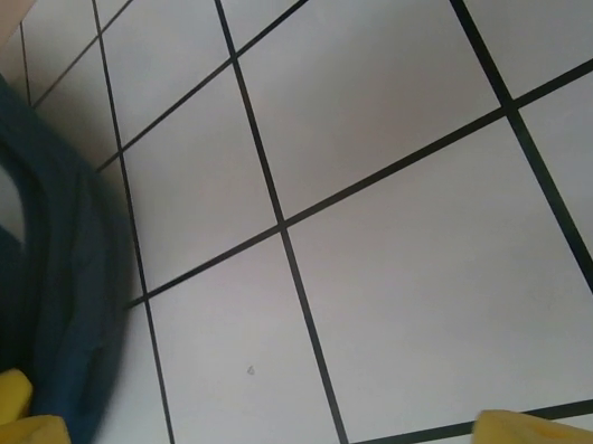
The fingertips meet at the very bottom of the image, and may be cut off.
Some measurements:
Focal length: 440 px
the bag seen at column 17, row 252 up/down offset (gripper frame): down by 3 centimetres
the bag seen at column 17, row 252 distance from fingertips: 22 centimetres
